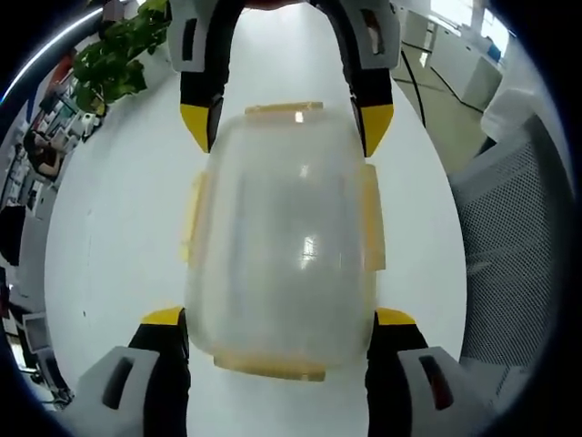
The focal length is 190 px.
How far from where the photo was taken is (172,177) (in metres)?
0.225

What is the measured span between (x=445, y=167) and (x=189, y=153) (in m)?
1.497

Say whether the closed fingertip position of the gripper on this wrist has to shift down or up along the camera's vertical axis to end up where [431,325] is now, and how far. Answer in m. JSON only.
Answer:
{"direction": "down", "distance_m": 0.052}

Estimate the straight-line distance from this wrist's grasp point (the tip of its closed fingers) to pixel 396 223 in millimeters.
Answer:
125

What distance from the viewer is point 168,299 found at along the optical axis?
0.579 feet

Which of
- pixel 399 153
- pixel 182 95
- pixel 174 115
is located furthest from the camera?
pixel 174 115

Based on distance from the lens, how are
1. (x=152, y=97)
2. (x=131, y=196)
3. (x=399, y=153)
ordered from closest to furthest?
(x=399, y=153) < (x=131, y=196) < (x=152, y=97)

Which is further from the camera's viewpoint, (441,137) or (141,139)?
(441,137)

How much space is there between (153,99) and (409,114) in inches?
22.08

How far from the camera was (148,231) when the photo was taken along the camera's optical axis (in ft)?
0.679

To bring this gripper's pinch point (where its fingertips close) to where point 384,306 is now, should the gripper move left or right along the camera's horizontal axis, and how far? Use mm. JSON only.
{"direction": "right", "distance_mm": 89}

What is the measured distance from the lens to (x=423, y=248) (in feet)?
0.502

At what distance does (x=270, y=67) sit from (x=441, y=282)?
41.3cm

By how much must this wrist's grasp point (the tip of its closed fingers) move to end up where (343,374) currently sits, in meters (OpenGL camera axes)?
(0.054, -0.091, -0.006)

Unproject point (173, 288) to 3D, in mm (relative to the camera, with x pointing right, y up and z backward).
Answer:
(-128, -75, -180)

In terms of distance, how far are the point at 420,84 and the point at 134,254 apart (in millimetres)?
2399

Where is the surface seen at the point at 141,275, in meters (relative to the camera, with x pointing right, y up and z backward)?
(-0.191, -0.071, -0.191)

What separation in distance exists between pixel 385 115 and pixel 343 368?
7.94 inches

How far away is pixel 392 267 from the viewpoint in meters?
0.154

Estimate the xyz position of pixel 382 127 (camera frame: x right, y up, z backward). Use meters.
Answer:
(0.060, 0.059, -0.101)

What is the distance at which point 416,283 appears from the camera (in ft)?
0.475

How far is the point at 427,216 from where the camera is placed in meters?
0.161

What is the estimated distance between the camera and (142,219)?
0.706ft

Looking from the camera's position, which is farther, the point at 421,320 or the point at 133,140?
the point at 133,140

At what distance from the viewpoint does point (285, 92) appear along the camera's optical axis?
24.0 centimetres

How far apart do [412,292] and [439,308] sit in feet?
0.136

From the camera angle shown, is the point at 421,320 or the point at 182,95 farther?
the point at 421,320
